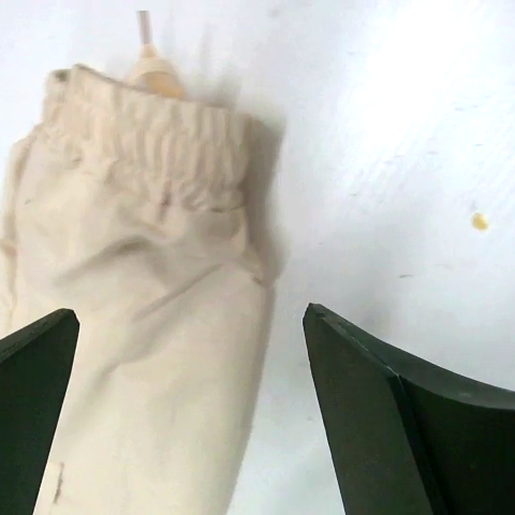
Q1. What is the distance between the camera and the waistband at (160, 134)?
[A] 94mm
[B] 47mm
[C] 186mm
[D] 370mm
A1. C

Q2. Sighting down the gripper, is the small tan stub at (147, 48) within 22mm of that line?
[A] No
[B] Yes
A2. A

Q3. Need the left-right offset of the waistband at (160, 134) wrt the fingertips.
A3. left by 14mm

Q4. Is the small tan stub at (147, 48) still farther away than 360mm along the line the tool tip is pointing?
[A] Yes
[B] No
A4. B

